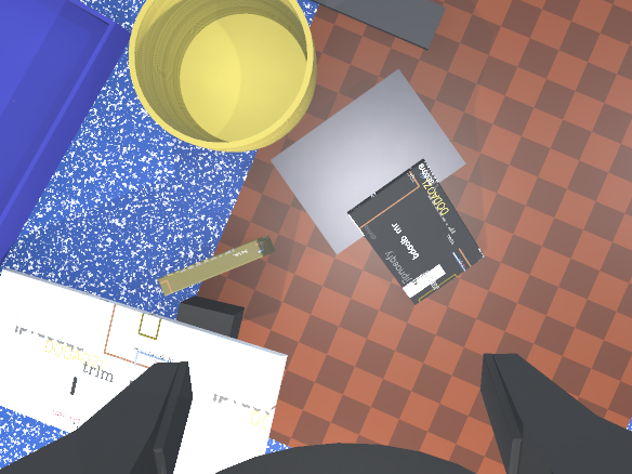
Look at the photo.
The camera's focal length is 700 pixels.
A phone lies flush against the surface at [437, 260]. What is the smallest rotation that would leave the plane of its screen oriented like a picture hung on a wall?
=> 57°.
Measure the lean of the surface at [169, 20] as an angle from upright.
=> 3°.
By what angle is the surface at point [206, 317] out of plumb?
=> 90°.
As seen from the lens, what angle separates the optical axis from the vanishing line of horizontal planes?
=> 85°.
